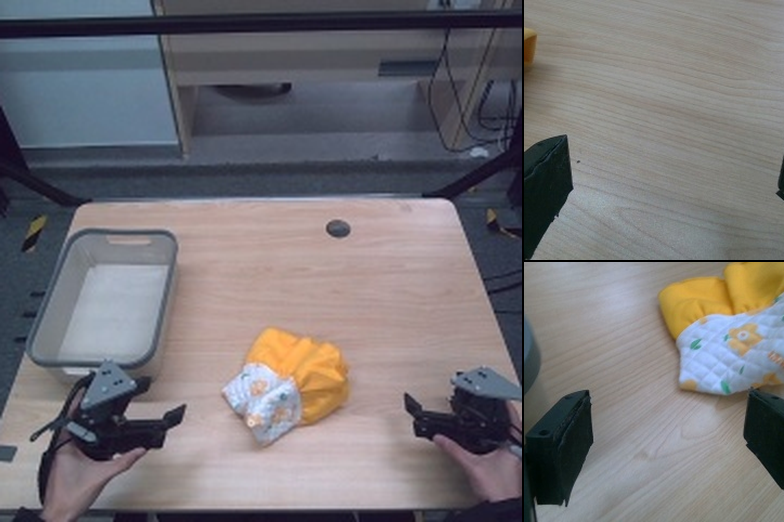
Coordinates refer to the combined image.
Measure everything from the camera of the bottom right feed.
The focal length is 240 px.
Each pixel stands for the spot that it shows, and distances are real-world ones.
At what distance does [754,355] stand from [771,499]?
10.6 cm

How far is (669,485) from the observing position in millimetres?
167

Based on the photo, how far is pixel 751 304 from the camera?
0.734ft

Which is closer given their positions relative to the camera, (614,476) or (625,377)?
(614,476)

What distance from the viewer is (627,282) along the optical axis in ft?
0.998

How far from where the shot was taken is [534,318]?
9.70 inches

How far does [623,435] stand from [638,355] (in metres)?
0.086

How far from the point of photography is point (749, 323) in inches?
8.06

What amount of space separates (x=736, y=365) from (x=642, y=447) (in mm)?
101

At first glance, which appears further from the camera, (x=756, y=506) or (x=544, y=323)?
(x=544, y=323)

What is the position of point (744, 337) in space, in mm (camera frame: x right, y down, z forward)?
(75, -46, 199)

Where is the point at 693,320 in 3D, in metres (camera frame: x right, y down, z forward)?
(0.037, -0.069, 0.226)

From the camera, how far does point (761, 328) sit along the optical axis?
197mm

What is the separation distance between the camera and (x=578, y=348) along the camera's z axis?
0.230 meters

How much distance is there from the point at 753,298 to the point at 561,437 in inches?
8.78

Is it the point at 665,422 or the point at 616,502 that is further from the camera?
the point at 665,422

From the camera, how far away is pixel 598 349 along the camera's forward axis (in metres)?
0.232
